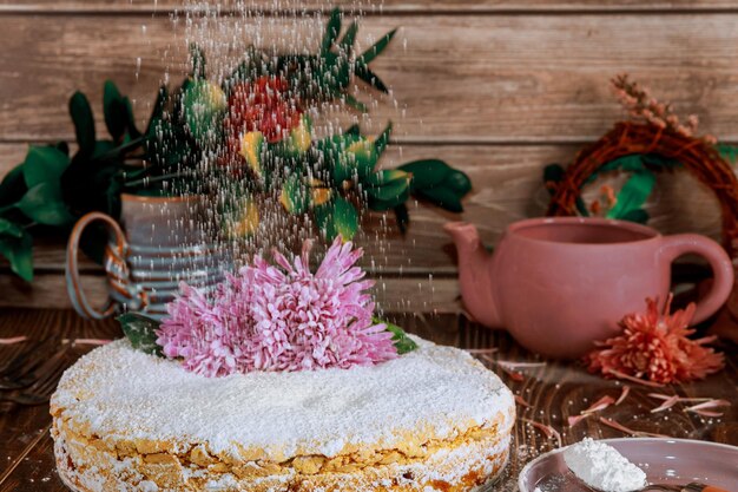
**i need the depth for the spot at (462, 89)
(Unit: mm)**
The spot at (462, 89) sits about 1136mm away.

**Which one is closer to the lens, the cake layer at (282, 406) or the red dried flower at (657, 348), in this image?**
Going with the cake layer.

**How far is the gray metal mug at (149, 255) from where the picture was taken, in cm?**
Somewhere near 104.3cm.

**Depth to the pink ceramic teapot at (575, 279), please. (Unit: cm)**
I'd estimate 98.5cm.

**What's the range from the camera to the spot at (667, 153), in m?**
It's roughly 1.067m from the lens.

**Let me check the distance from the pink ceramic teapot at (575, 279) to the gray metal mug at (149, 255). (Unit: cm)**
Just about 31.9cm.

